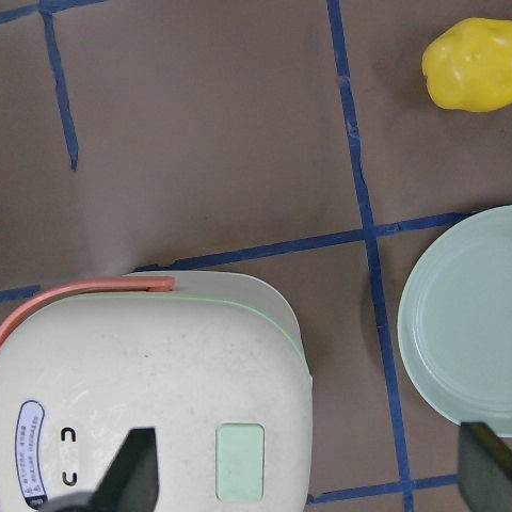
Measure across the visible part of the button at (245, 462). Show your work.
True size ~ 2.5 cm
Edge pixels: (217, 462), (263, 463)
Apparent size = sqrt((263 - 217)**2 + (463 - 462)**2) = 46 px
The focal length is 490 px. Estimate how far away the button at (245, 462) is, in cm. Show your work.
Depth = focal length * true size / apparent size = 490 * 2.5 / 46 = 26.6 cm
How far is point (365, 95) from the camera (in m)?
0.422
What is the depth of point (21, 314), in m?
0.306
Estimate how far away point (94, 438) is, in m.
0.269
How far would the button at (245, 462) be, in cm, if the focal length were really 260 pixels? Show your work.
Depth = focal length * true size / apparent size = 260 * 2.5 / 46 = 14.1 cm
